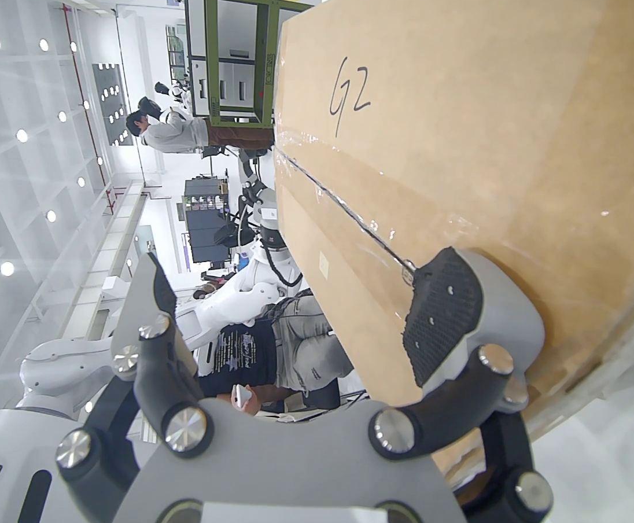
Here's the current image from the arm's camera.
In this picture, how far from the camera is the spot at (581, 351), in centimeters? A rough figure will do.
~7 cm
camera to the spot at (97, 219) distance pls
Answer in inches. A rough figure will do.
~208 in
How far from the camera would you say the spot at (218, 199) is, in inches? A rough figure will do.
~200 in
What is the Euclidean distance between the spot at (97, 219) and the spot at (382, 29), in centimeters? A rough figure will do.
~694 cm
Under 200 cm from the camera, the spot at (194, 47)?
yes
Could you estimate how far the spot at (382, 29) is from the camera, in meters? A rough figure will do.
~0.12 m
